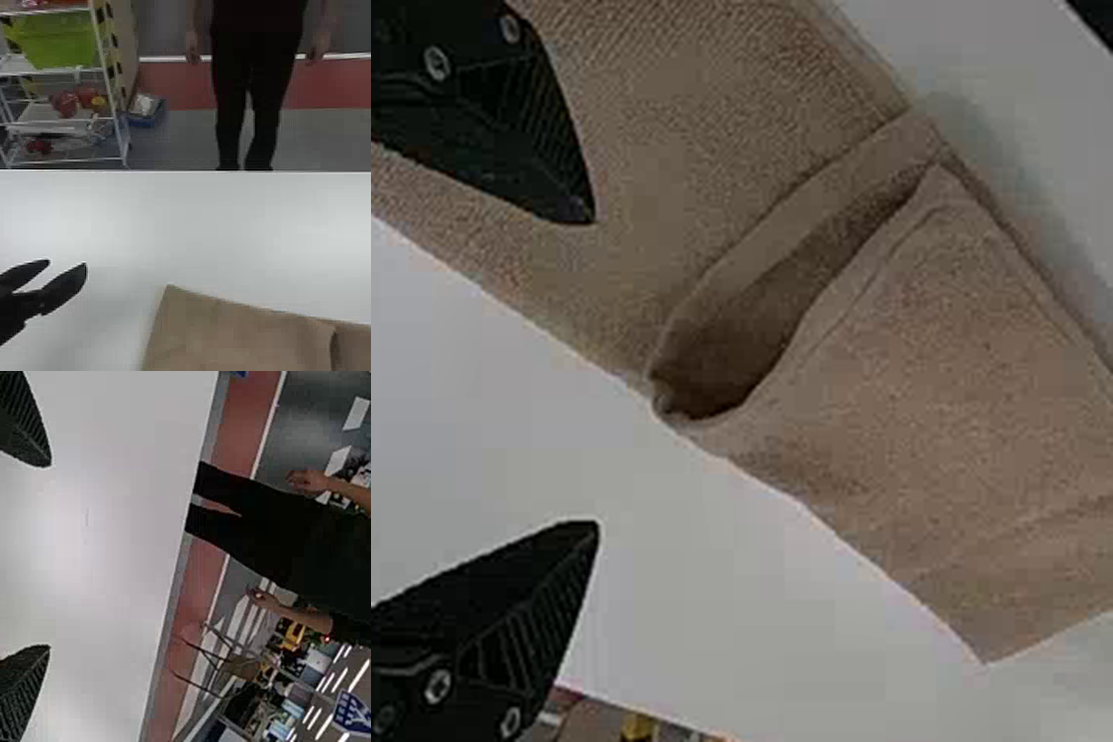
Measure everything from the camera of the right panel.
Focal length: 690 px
How far back from the lens is the small pocket seen at <745, 332>?

11.5 inches

How far back from the lens is the surface at <899, 216>?

9.3 inches

How far back from the lens is the surface at <397, 557>?

19.1 inches

How far back from the lens is the surface at <959, 89>?

8.7 inches

